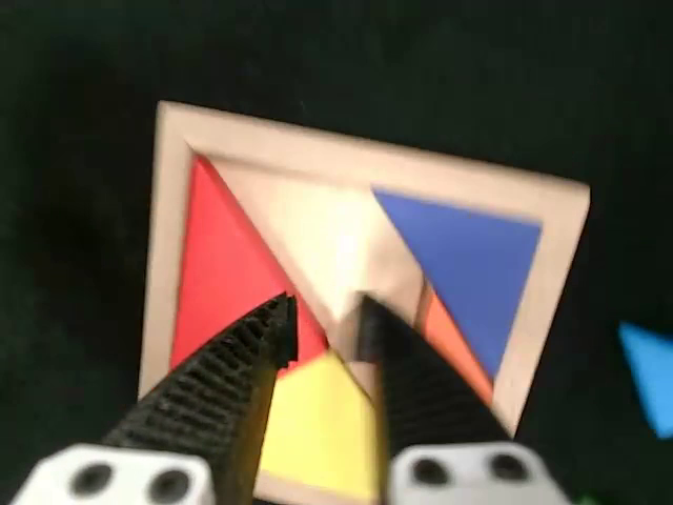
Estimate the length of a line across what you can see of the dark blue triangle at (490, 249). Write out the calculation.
Actual size ~ 3.6 cm
Opposite edges: (432, 285), (533, 223)
Size in pixels = sqrt((533 - 432)**2 + (285 - 223)**2) = 119 px
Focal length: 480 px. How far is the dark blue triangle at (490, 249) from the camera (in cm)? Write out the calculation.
Distance from the camera = focal length * actual size / size in pixels = 480 * 3.6 / 119 = 14.5 cm
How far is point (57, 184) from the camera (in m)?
0.164
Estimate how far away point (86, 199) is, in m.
0.164
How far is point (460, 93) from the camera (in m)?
0.144
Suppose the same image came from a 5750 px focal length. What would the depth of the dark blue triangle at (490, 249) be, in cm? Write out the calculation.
Distance from the camera = focal length * actual size / size in pixels = 5750 * 3.6 / 119 = 173.9 cm
